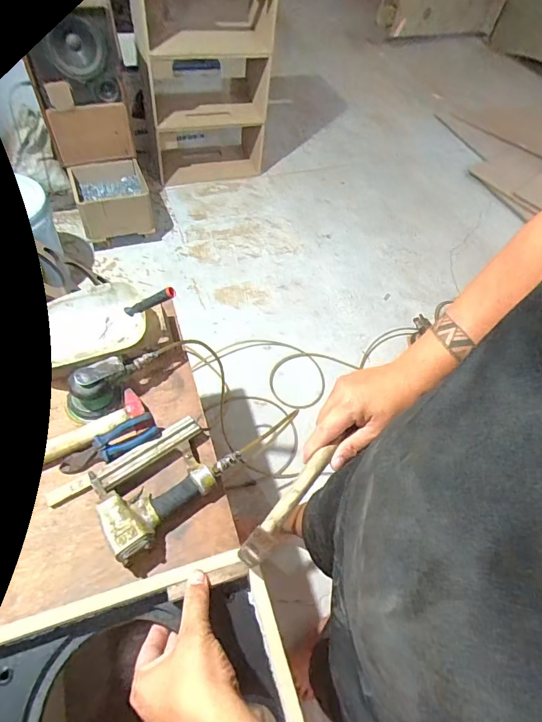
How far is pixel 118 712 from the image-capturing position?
0.57 metres

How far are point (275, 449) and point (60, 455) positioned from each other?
0.69 meters

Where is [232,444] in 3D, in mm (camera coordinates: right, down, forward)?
(-119, 257, 1261)

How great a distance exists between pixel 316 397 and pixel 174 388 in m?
0.69

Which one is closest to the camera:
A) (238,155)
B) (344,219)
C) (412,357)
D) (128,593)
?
(128,593)

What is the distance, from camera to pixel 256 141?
6.831 ft

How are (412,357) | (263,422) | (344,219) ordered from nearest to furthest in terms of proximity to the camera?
(412,357)
(263,422)
(344,219)

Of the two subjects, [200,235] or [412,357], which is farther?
[200,235]

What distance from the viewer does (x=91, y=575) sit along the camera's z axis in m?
0.65

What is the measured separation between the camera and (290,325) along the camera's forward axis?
1.60m

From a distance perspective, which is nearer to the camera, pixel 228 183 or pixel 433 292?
pixel 433 292

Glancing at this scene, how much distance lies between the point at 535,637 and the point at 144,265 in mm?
1702

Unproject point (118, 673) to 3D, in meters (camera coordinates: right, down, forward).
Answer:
(-0.222, 0.455, 0.592)

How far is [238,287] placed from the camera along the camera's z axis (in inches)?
65.42

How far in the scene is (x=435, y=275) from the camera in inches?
72.97

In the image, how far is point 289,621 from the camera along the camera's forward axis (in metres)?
1.05

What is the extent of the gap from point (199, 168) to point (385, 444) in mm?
1962

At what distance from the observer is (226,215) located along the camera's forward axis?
6.331ft

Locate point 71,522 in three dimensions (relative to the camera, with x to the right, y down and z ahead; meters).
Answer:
(-0.332, 0.268, 0.677)

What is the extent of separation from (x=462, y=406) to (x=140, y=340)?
68.6cm

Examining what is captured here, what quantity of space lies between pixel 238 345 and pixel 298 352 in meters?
0.23

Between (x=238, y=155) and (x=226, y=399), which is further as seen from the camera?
(x=238, y=155)

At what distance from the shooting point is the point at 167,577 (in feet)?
1.34
